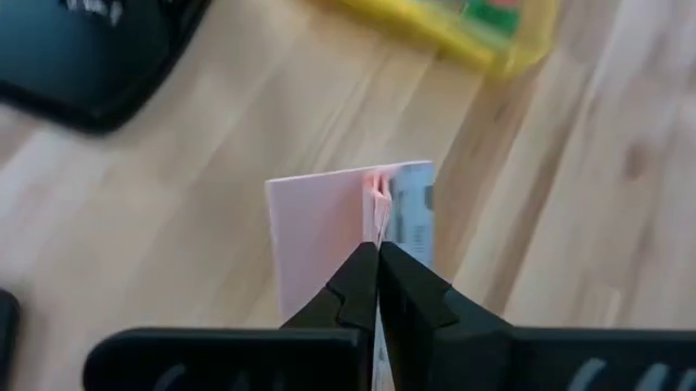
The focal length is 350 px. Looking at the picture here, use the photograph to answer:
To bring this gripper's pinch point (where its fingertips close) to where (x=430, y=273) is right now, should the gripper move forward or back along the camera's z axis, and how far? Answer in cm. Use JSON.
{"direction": "back", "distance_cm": 2.8}

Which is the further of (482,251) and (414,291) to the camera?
(482,251)

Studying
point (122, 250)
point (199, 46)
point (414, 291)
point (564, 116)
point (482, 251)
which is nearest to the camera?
point (414, 291)

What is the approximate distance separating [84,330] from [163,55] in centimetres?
16.0

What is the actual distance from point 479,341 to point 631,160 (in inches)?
13.45

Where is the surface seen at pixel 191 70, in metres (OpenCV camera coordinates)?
(-0.100, -0.081, 0.222)

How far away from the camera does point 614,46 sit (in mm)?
314

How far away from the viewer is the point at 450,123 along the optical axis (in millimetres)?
260

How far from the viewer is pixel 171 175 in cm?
20.8

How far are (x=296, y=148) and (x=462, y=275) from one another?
142 mm

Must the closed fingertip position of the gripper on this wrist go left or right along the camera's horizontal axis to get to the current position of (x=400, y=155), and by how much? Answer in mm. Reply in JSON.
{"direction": "right", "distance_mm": 25}

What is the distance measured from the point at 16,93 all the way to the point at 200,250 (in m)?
0.13

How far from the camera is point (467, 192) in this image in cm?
25.3

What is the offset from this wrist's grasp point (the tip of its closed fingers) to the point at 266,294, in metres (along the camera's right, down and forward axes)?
(-0.060, 0.038, 0.100)

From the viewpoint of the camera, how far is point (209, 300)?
202mm

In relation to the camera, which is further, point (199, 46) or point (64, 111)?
point (199, 46)

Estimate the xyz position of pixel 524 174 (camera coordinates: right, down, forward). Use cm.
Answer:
(13.3, -1.8, 26.8)

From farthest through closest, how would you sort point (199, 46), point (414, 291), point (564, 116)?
point (564, 116) > point (199, 46) > point (414, 291)

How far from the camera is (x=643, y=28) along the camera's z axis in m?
0.33

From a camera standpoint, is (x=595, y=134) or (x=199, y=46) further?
(x=595, y=134)

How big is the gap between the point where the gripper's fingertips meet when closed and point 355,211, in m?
0.03

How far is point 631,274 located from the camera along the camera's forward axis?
0.28m

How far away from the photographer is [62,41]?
198mm

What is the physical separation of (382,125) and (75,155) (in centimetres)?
18.7

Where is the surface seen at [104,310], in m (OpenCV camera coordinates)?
(-0.133, 0.060, 0.188)

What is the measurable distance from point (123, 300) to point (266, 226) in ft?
0.28

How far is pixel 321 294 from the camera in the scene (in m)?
0.07
